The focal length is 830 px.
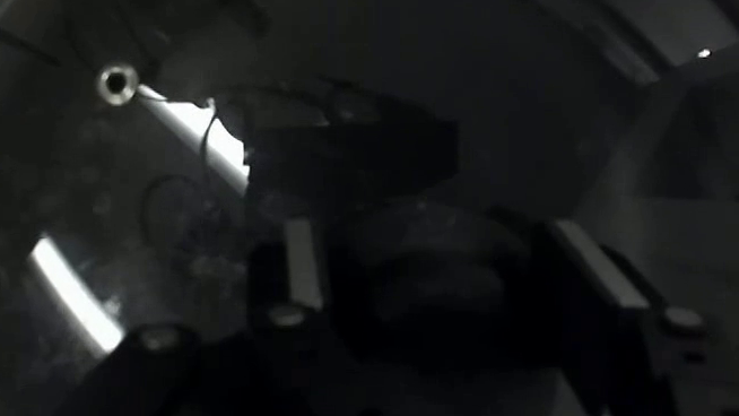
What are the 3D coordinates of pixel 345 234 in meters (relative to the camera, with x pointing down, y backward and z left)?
(0.005, -0.166, 0.005)

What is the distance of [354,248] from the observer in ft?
0.54

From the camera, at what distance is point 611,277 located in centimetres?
14.9

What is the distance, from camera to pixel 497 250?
16.3 cm

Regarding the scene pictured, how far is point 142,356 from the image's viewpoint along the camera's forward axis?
111mm

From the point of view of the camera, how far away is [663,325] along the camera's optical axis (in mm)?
132

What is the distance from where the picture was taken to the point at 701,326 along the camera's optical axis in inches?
5.19

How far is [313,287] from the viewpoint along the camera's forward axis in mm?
136

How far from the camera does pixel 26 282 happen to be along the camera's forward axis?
0.642 ft

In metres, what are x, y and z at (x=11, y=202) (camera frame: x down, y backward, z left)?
(-0.001, -0.195, 0.088)

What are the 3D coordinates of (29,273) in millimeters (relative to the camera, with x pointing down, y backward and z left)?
(16, -196, 83)

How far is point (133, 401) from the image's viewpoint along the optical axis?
4.02 inches
